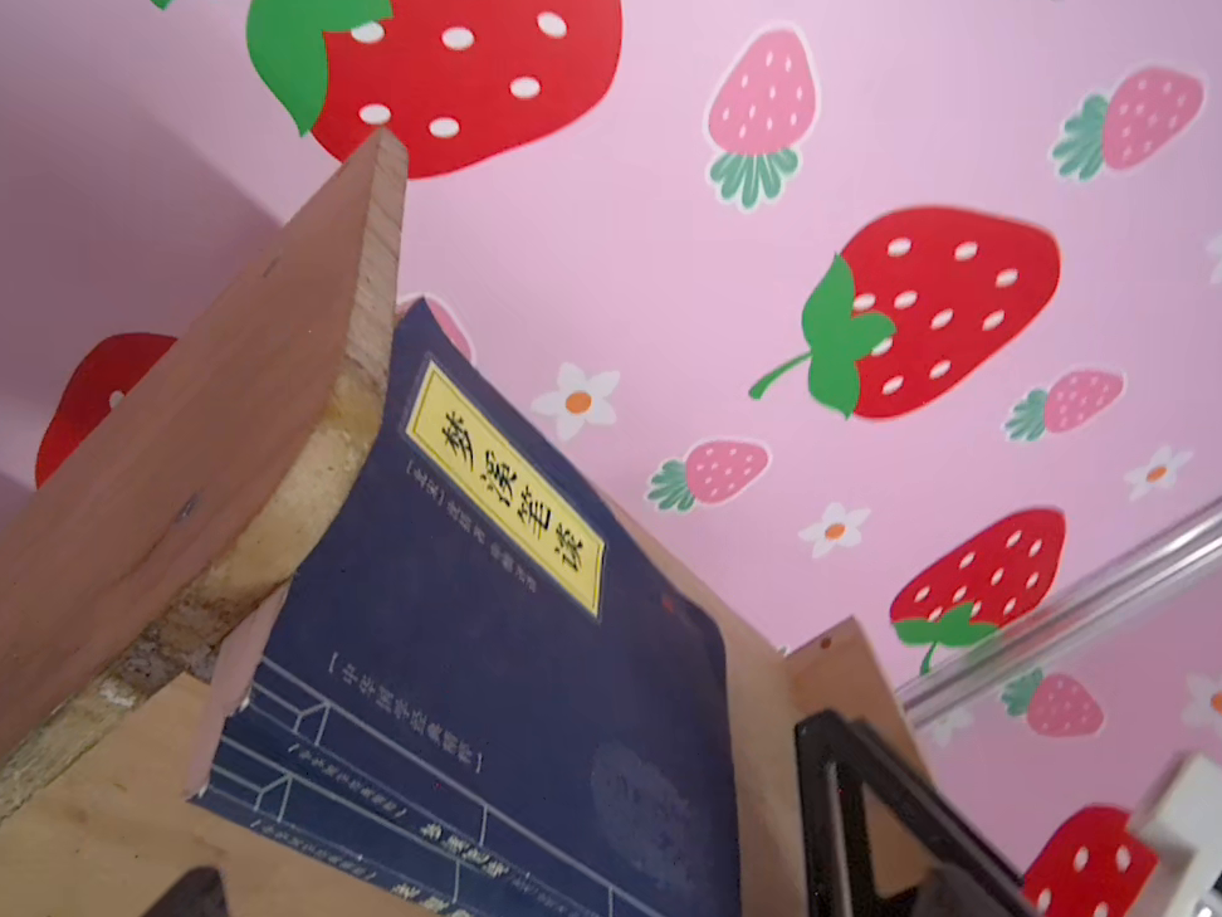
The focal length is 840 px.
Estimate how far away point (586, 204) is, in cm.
50.1
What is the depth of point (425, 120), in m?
0.454
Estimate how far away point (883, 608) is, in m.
0.807
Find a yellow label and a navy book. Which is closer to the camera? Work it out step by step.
Yellow label: at (456, 435), depth ≈ 26.3 cm
Navy book: at (490, 682), depth ≈ 22.5 cm
Compare the depths: 22.5 < 26.3
Answer: navy book
